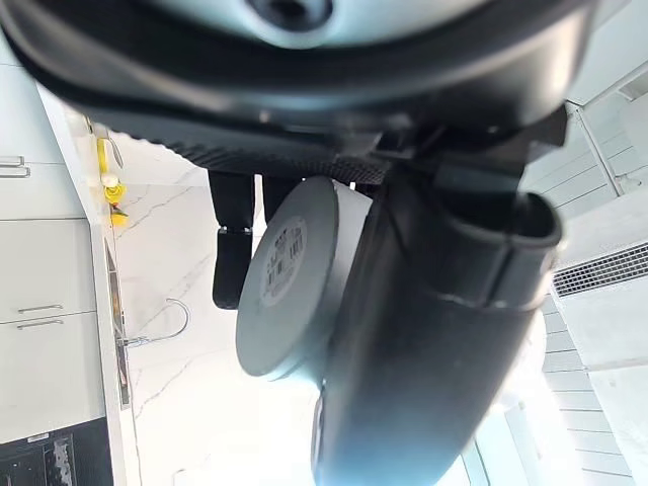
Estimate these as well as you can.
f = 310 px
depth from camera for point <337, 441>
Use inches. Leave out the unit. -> 2.8
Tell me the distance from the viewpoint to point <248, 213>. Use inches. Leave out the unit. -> 5.7
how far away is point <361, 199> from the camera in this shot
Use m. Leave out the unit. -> 0.095
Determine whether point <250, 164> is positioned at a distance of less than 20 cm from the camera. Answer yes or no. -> Yes
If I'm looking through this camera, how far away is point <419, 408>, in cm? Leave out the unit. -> 6.1
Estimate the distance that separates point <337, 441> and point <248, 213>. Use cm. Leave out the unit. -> 10.6
